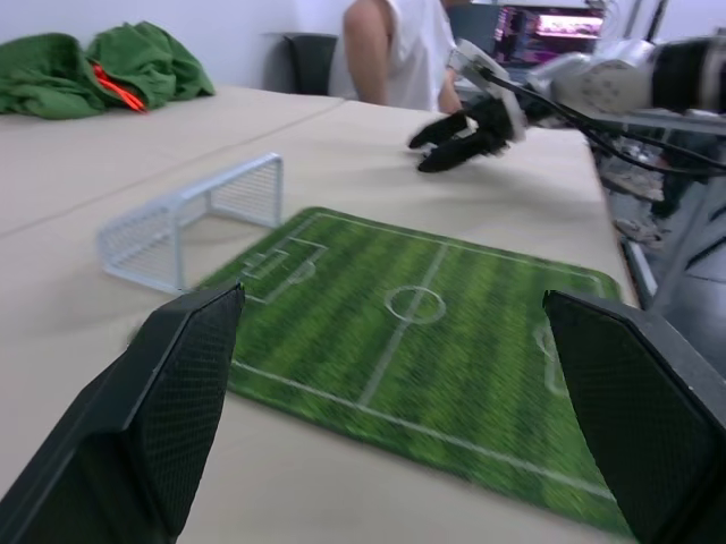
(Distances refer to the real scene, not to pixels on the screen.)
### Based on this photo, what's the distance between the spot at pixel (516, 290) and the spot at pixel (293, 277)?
Roughly 0.136 metres in a straight line.

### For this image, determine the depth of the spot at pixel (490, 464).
The camera is 0.166 metres from the spot at pixel (490, 464).

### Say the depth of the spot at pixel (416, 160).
Estimated at 0.498 metres.

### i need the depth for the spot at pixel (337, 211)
Depth: 0.365 metres.

